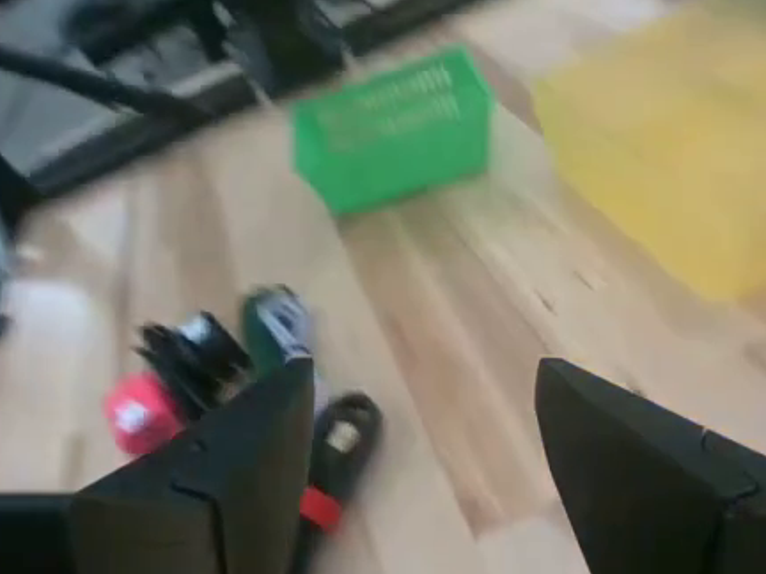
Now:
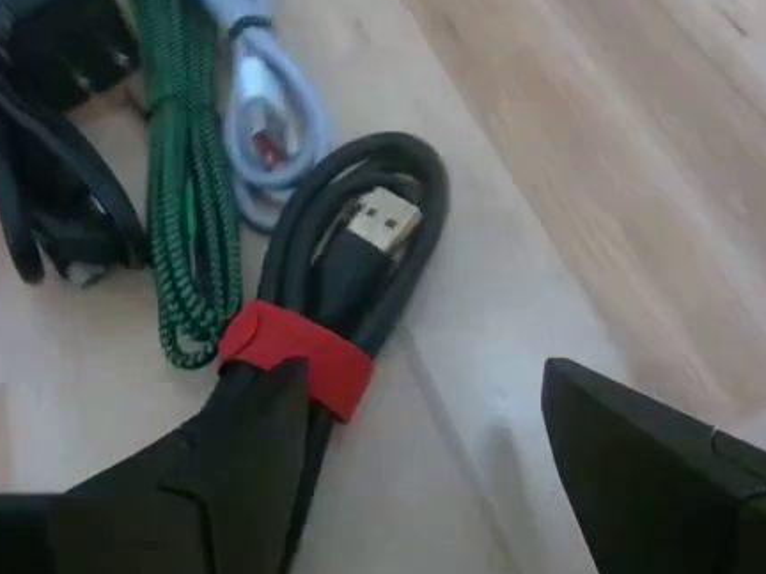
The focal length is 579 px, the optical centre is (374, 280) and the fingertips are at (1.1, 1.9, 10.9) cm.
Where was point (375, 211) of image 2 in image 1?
[337, 435]
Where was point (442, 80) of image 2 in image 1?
[390, 362]
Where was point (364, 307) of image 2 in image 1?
[336, 479]
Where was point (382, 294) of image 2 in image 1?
[345, 474]
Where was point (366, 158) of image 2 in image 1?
[337, 410]
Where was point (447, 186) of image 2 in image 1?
[381, 420]
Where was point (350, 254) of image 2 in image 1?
[325, 454]
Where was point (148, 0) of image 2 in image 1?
[253, 338]
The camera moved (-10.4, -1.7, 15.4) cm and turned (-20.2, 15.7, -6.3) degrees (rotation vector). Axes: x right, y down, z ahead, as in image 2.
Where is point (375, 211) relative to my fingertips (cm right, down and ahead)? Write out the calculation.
Match in image 1: (337, 435)
Lens distortion: small
Corrected for the turn = (337, 435) rotated by (20.2, -15.7, 6.3) degrees = (167, 215)
Parallax in x = 167 − 375 = -208 px
Pixels from centre = 167 − 374 = -207 px
Depth = (focal length × move right − pixels from centre × move ahead) / parallax = (579 × (-10.4) − (-207) × 15.4) / (-208) = (-6021.6 − (-3187.8)) / (-208) = -2833.8 / (-208) = 13.6 cm
Right of the camera = (x − centre x) × depth / focal length = (375 − 374) × 13.6 / 579 = 0.0 cm
Down from the camera = (y − centre y) × depth / focal length = (211 − 280) × 13.6 / 579 = -1.6 cm
From the fingertips = (right, down, depth) − fingertips = (0.0, -1.6, 13.6) − (1.1, 1.9, 10.9) = (-1.1, -3.5, 2.7) cm
If I closed now, would that point be between the fingertips? no
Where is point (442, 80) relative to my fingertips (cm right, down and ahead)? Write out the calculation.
Match in image 1: (390, 362)
Lens distortion: small
Corrected for the turn = (390, 362) rotated by (20.2, -15.7, 6.3) degrees = (228, 146)
Parallax in x = 228 − 442 = -214 px
Pixels from centre = 228 − 374 = -146 px
Depth = (focal length × move right − pixels from centre × move ahead) / parallax = (579 × (-10.4) − (-146) × 15.4) / (-214) = (-6021.6 − (-2248.4)) / (-214) = -3773.2 / (-214) = 17.6 cm
Right of the camera = (x − centre x) × depth / focal length = (442 − 374) × 17.6 / 579 = 2.1 cm
Down from the camera = (y − centre y) × depth / focal length = (80 − 280) × 17.6 / 579 = -6.1 cm
From the fingertips = (right, down, depth) − fingertips = (2.1, -6.1, 17.6) − (1.1, 1.9, 10.9) = (1.0, -8.0, 6.7) cm
If I closed now, would that point be between the fingertips? no
